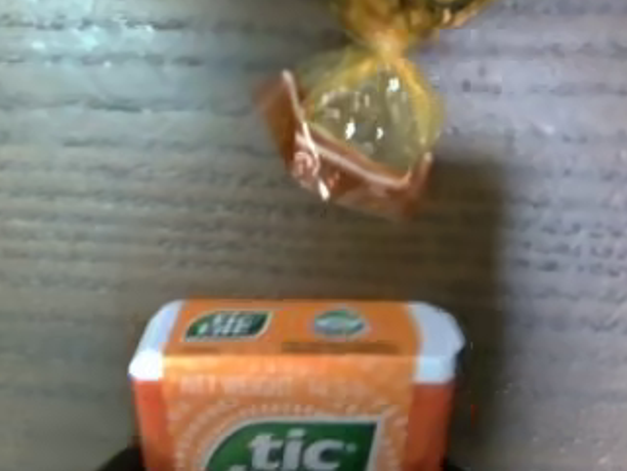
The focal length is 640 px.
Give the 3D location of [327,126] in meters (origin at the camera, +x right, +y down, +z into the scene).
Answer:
(0.001, -0.012, 0.072)

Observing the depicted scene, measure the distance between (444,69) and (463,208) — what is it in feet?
0.06

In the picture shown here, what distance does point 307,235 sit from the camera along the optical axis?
8.2 cm

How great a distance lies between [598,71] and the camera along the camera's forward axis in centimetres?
7.5

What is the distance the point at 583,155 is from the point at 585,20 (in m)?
0.02

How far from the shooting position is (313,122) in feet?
0.23

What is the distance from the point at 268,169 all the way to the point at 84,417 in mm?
46

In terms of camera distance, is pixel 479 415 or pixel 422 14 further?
pixel 479 415

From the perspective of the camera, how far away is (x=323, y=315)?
0.08 m

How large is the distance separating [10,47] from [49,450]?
0.06 metres

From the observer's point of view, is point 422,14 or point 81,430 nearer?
point 422,14

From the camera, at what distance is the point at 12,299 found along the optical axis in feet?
0.27

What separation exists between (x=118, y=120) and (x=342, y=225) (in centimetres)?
3.1

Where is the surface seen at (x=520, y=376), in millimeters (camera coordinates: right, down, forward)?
(29, 20, 91)

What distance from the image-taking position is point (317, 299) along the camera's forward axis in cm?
8.6

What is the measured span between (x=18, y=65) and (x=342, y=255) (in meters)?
0.05

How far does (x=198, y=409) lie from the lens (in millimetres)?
74

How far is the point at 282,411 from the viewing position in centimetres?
7.4

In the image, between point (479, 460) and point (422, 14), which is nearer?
point (422, 14)

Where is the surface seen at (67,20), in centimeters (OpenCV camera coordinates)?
(-2.9, -2.5, 7.2)

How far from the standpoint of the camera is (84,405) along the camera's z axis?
8.9cm
